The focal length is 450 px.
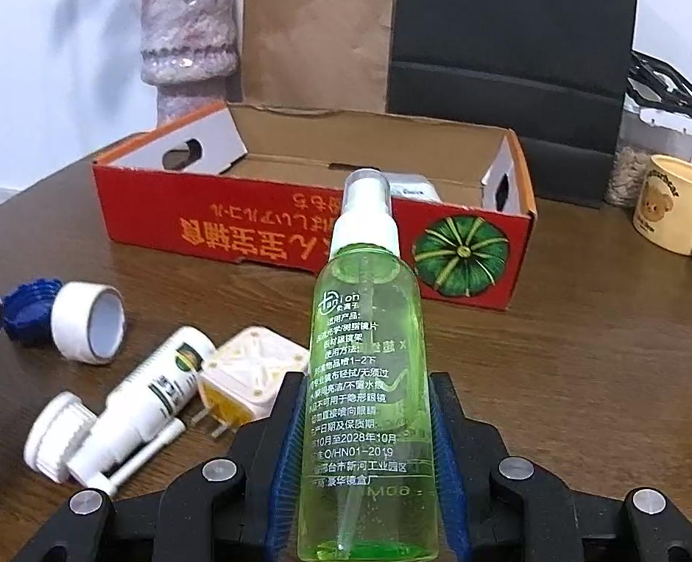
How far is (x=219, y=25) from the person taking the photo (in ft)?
1.567

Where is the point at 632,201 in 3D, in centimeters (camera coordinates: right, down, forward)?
(32.5, -8.9, 43.5)

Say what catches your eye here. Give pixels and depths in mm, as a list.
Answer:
- green spray bottle (371, 392): 99 mm

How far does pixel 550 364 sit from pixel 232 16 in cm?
54.0

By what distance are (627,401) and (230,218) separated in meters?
0.273

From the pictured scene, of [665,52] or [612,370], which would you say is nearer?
[612,370]

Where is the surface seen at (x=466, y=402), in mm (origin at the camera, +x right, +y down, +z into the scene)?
(60, 62, 218)

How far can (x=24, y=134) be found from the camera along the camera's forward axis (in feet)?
2.486

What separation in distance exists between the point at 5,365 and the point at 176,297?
127 millimetres

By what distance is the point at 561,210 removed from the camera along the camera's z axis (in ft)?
1.404

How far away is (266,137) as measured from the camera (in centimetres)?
49.6

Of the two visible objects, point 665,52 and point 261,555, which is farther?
point 665,52

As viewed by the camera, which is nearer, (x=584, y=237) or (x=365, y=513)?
(x=365, y=513)

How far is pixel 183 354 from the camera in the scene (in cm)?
20.5

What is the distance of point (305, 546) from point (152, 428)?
123mm

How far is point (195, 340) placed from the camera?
0.213m

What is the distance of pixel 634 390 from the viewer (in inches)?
8.61

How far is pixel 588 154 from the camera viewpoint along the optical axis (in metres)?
0.414
